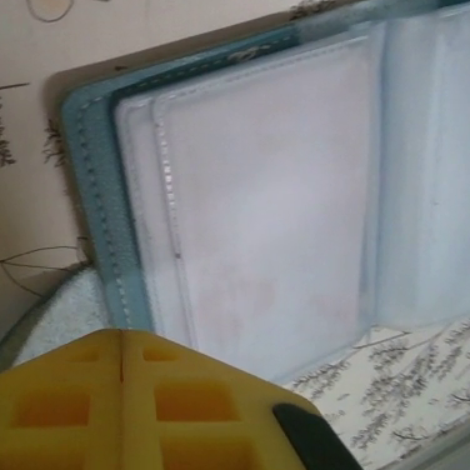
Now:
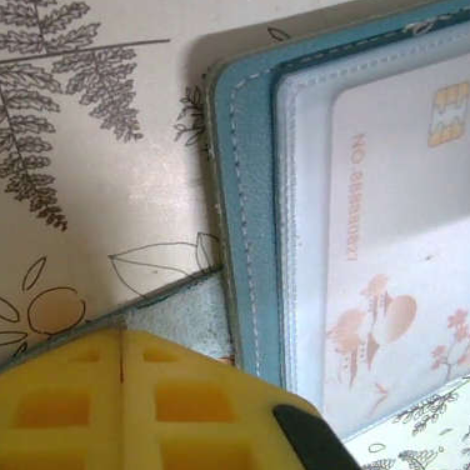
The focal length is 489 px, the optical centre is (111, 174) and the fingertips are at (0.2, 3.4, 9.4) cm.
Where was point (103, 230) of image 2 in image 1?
out of view
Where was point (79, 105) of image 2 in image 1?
out of view
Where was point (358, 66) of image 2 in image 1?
[186, 92]
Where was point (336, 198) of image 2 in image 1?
[180, 196]
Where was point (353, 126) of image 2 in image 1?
[189, 138]
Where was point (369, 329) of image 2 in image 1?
[230, 308]
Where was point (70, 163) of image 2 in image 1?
out of view
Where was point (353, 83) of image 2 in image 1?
[185, 103]
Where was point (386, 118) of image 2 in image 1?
[220, 130]
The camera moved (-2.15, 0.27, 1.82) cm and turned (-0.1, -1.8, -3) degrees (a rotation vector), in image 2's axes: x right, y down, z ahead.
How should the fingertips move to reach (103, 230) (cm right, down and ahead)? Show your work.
In image 1: out of view, so can't triangulate
Depth ~ 8.5 cm
Right of the camera = (x - centre x) * depth / focal length = (103 - 111) * 8.5 / 489 = -0.1 cm
Down from the camera = (y - centre y) * depth / focal length = (230 - 174) * 8.5 / 489 = 1.0 cm
From the fingertips = (right, down, depth) - fingertips = (-0.1, 1.0, 8.5) - (0.2, 3.4, 9.4) = (-0.3, -2.4, -0.9) cm
Would closing now pinch that exact spot? no
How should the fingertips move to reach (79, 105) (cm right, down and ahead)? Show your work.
In image 1: out of view, so can't triangulate
Depth ~ 7.6 cm
Right of the camera = (x - centre x) * depth / focal length = (79 - 111) * 7.6 / 489 = -0.5 cm
Down from the camera = (y - centre y) * depth / focal length = (105 - 174) * 7.6 / 489 = -1.1 cm
From the fingertips = (right, down, depth) - fingertips = (-0.5, -1.1, 7.6) - (0.2, 3.4, 9.4) = (-0.7, -4.5, -1.8) cm
Would closing now pinch that exact spot? no
